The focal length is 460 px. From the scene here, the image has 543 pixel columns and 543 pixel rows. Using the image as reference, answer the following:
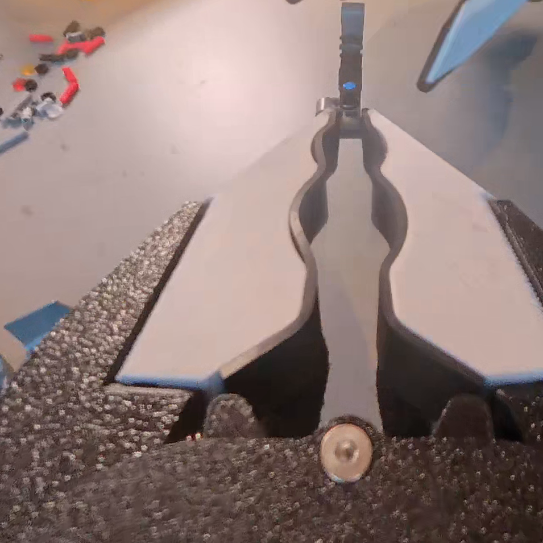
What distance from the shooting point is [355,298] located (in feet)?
0.67

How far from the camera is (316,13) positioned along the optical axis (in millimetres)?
293

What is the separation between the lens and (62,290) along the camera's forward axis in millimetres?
237

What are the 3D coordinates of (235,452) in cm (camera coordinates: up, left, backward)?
(-1.9, 0.3, -6.0)

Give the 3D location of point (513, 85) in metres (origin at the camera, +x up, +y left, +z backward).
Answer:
(0.108, -0.142, -0.231)

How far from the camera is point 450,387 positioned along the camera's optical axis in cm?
7.0

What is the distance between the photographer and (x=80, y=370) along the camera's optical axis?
0.248 feet

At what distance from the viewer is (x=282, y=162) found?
0.11 metres

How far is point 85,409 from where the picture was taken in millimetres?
72

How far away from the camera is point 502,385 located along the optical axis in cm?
6.4

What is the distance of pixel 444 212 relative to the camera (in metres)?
0.09
